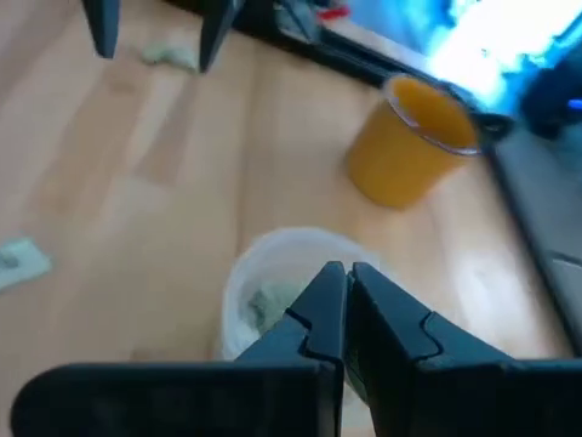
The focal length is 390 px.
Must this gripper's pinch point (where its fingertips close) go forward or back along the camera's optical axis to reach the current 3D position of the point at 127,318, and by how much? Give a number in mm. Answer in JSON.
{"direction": "forward", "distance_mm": 138}

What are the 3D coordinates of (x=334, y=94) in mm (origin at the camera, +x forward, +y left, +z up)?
(500, -55, 158)

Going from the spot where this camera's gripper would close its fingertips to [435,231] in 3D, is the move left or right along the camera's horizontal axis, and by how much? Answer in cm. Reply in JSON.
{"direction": "right", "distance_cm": 13.7}

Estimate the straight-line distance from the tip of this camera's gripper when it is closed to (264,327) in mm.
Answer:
111

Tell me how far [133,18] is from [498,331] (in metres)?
0.487

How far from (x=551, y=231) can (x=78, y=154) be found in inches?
102.41

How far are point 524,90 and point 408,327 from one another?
3.990m

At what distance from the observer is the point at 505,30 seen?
12.239ft

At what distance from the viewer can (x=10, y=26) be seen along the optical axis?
1.153ft

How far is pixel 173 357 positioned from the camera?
242 mm

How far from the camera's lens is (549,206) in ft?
8.001

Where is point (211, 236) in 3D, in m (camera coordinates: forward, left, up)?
(0.304, 0.059, -0.013)

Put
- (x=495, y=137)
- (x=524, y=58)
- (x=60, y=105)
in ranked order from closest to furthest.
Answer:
(x=60, y=105) < (x=495, y=137) < (x=524, y=58)

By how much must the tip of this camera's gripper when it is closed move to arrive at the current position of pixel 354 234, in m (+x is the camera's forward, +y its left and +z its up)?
(0.255, -0.041, 0.003)

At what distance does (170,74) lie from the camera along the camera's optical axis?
39.7 cm

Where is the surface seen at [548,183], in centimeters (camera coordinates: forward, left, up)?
(262.9, -180.5, 24.2)

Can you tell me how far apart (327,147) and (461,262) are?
18.6 cm

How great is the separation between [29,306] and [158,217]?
9.6 centimetres

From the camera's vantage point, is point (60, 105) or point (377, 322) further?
point (60, 105)

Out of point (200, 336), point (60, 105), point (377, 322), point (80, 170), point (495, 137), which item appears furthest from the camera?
point (495, 137)

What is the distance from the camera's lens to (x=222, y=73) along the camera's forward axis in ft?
1.420

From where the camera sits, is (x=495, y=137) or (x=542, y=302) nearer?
(x=542, y=302)

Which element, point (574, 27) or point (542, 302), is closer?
point (542, 302)

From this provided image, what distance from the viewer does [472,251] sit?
1.370 feet

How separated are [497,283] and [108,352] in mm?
363

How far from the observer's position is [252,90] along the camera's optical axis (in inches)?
17.13

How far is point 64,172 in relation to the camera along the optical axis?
11.35 inches
